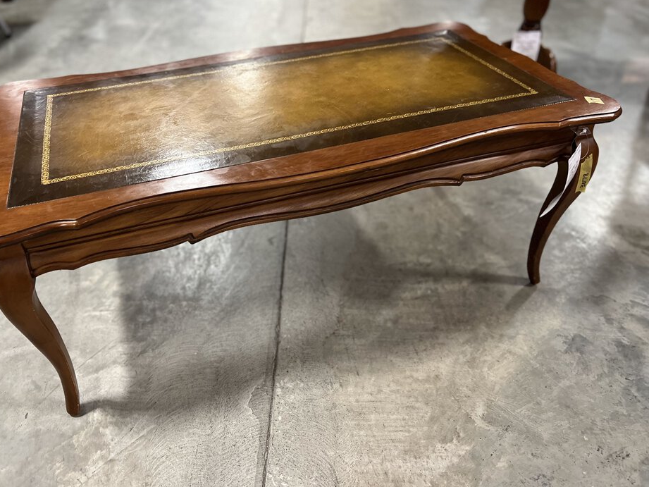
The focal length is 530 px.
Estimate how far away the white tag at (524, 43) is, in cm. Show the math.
Edges: (511, 45), (540, 45)
Real size ≈ 13.8 cm
Size in pixels = 540 − 511 = 29 px
Depth = focal length × real size / size in pixels = 530 × 13.8 / 29 = 252.2 cm
